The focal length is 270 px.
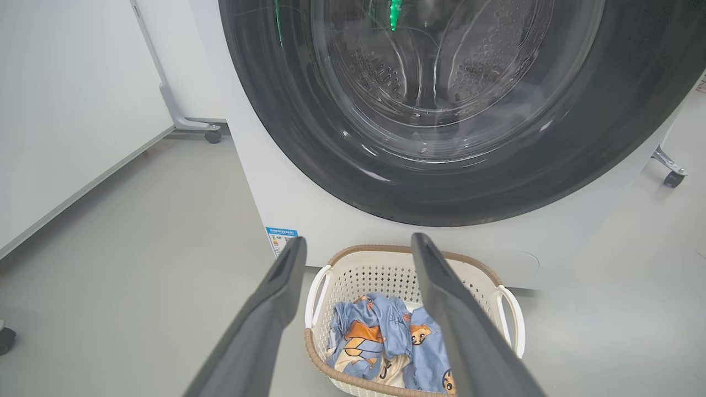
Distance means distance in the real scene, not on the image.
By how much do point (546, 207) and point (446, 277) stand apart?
1.388 ft

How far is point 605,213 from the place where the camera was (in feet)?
1.326

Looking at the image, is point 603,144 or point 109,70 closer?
point 603,144

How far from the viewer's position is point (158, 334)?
0.520m

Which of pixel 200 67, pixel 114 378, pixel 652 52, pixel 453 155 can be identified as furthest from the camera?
pixel 200 67

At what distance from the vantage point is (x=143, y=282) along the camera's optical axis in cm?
61.1

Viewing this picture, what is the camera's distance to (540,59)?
315 mm

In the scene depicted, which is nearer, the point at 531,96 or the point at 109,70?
the point at 531,96

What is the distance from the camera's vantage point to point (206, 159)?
3.354 ft

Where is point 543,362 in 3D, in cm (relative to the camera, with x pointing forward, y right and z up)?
(46.9, 33.4, -27.1)

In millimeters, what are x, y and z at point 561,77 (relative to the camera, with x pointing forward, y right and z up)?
(307, 239, 152)

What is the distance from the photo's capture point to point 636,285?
57.9 cm

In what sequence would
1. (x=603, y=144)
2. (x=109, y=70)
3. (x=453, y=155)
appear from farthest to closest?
(x=109, y=70) > (x=453, y=155) > (x=603, y=144)

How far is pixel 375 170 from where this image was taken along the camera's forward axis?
396mm

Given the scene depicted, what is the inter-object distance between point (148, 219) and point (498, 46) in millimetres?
912

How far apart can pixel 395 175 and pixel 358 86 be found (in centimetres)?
13.3

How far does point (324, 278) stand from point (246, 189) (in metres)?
0.531

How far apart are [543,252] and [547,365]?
0.653 feet

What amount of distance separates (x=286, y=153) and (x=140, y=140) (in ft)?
2.805

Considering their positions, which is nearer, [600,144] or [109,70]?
[600,144]

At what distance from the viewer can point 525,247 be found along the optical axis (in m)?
0.474

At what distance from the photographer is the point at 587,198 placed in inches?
15.53

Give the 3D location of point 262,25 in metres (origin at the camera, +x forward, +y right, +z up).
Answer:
(0.299, -0.101, 0.204)
